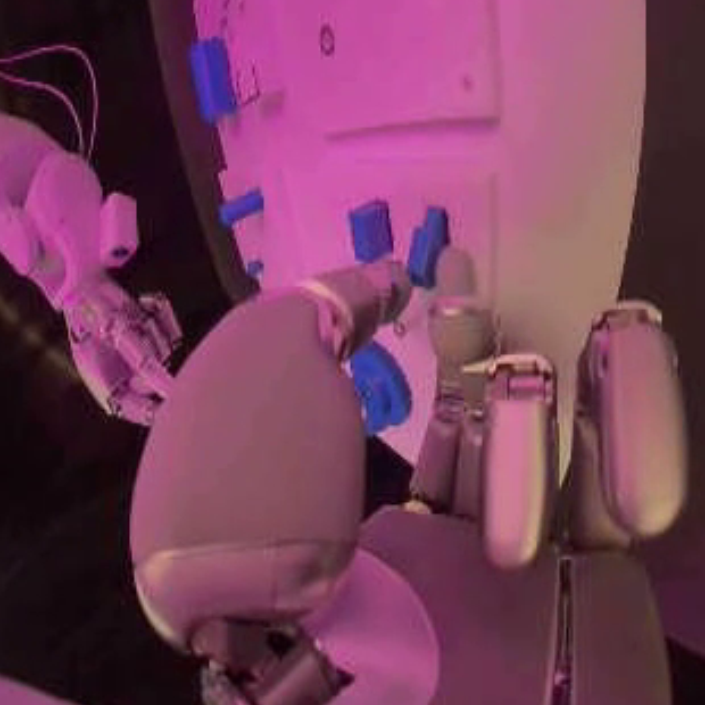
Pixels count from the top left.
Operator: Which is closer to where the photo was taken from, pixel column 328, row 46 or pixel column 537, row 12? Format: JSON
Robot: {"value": "pixel column 537, row 12"}
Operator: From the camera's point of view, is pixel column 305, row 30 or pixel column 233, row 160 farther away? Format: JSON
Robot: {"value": "pixel column 233, row 160"}
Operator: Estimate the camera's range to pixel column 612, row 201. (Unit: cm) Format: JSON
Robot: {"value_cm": 7.2}
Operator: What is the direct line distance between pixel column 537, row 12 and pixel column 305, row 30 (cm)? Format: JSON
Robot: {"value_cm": 12.8}
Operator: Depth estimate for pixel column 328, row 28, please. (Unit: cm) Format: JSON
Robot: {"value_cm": 12.1}
